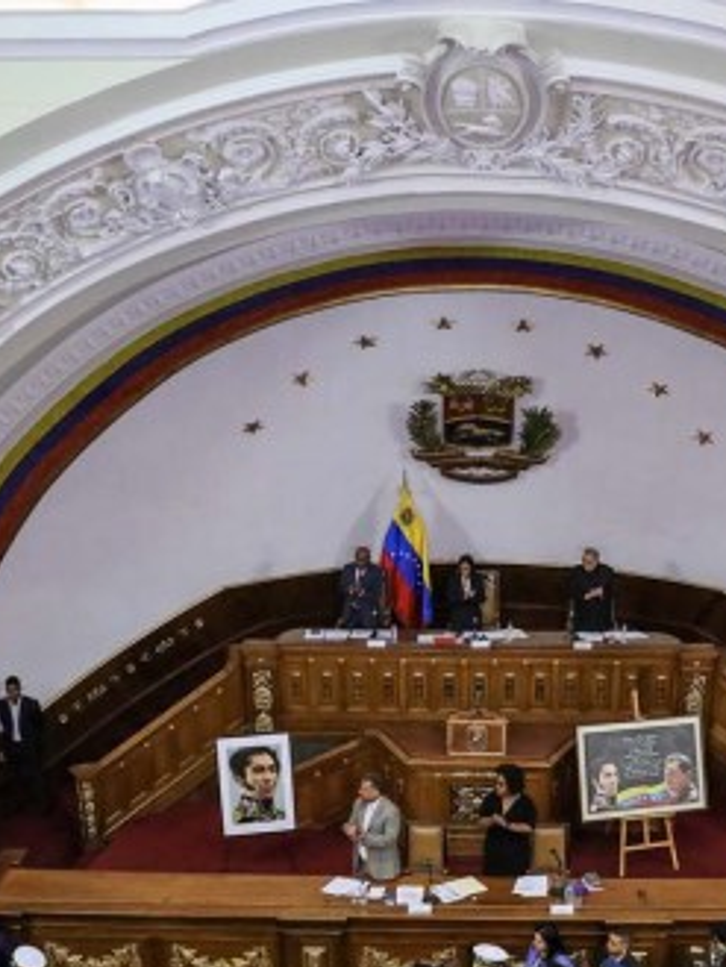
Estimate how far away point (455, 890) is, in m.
9.20
